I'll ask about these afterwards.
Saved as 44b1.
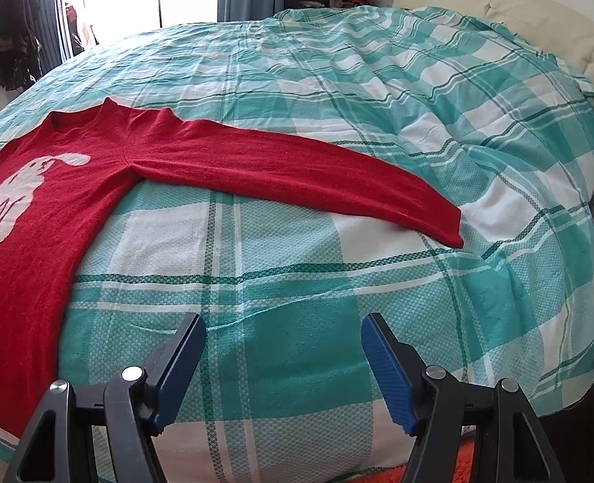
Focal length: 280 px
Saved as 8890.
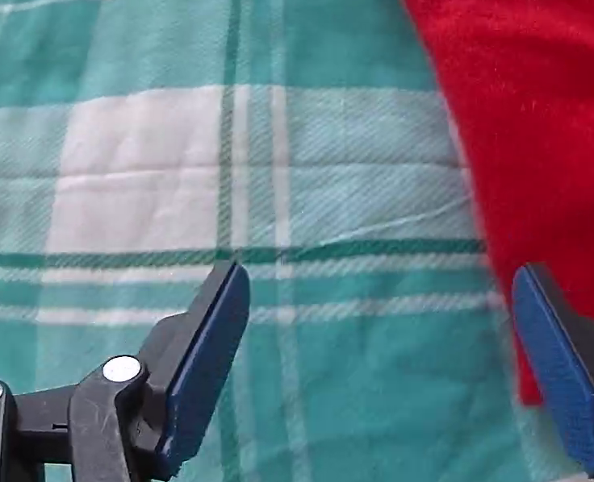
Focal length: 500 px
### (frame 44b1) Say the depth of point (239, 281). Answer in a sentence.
From the lens, point (239, 281) is about 7.0 in away.

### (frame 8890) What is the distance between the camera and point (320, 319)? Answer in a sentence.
Relative to the camera, point (320, 319) sits at a depth of 6.7 in.

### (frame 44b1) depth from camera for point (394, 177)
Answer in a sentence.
The scene depth at point (394, 177) is 10.4 in.

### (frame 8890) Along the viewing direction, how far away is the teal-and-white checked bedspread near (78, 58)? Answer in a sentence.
Relative to the camera, the teal-and-white checked bedspread near (78, 58) sits at a depth of 8.7 in.

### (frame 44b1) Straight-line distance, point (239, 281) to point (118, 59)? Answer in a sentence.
The distance from point (239, 281) to point (118, 59) is 36.4 in.

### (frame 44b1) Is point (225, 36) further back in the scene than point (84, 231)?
yes

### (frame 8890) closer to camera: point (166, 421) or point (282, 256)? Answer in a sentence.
Of point (166, 421) and point (282, 256), the one in front from the camera's view is point (166, 421).

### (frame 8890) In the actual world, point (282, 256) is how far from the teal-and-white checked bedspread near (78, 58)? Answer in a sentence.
The actual distance between point (282, 256) and the teal-and-white checked bedspread near (78, 58) is close to 5.7 in.

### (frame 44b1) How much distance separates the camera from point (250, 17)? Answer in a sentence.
Looking through the camera, point (250, 17) is about 61.7 in away.

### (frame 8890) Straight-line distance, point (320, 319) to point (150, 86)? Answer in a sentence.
As the crow flies, point (320, 319) to point (150, 86) is 5.0 in.

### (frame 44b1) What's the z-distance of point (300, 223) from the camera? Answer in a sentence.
Measured from the camera, point (300, 223) is 8.6 in away.

